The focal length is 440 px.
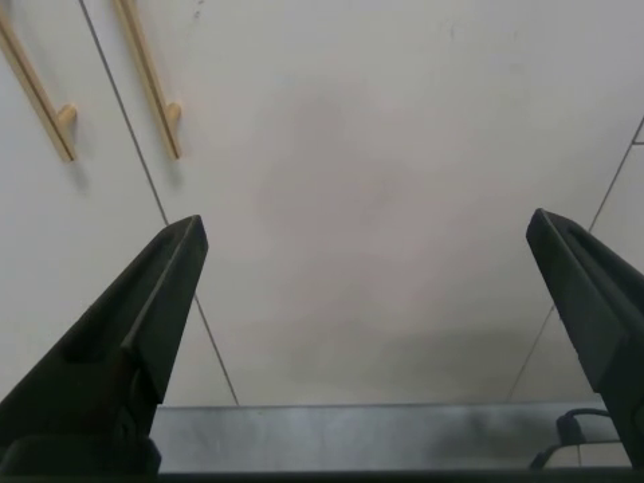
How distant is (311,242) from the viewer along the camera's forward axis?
15.94 inches

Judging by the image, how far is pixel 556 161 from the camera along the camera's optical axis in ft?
1.107

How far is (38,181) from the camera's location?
36.3cm

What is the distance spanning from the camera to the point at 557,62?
28.2 cm

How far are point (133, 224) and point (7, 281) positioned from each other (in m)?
0.175

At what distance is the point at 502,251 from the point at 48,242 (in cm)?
42.8

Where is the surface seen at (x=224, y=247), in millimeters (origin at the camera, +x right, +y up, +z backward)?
(-91, -6, -412)

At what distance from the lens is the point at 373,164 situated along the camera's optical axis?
13.48 inches

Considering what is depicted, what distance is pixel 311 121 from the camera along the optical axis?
31.7 cm

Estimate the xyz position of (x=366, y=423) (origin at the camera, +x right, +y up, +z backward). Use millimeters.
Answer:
(77, -311, -737)

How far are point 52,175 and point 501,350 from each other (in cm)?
50.7

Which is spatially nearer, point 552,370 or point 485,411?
point 552,370

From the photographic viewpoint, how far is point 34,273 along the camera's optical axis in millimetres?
444

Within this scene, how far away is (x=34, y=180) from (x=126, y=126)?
0.105 meters

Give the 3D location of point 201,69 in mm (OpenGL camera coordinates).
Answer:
(-79, 114, -291)

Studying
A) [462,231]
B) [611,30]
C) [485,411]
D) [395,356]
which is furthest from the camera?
[485,411]

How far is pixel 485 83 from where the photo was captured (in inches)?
11.58

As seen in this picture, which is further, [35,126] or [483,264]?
[483,264]

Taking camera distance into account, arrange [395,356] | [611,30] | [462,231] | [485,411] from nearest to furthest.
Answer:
[611,30] → [462,231] → [395,356] → [485,411]

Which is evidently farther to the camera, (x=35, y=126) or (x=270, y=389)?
(x=270, y=389)

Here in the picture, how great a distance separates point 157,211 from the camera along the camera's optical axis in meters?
0.381

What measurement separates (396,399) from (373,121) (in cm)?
44.7

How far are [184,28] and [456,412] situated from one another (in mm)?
706
